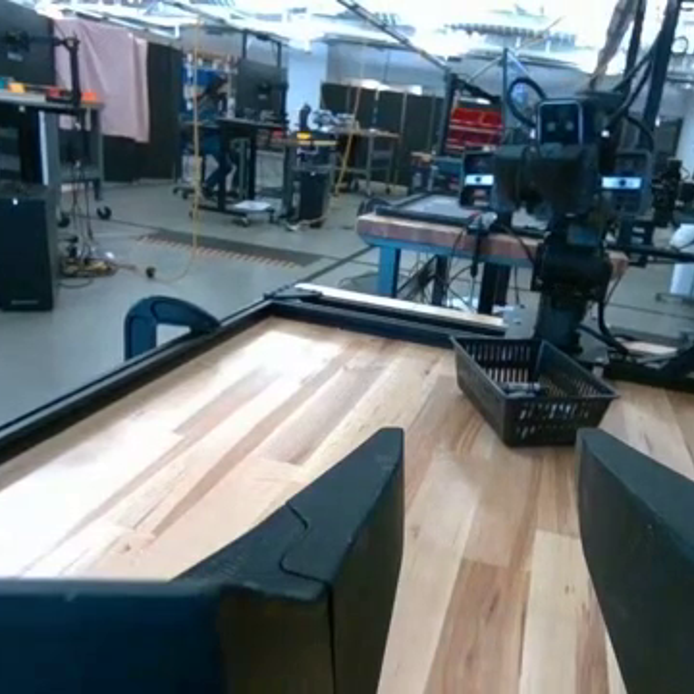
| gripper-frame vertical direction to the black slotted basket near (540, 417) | Down |
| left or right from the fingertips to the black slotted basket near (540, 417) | Right |
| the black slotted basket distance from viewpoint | 542 mm |
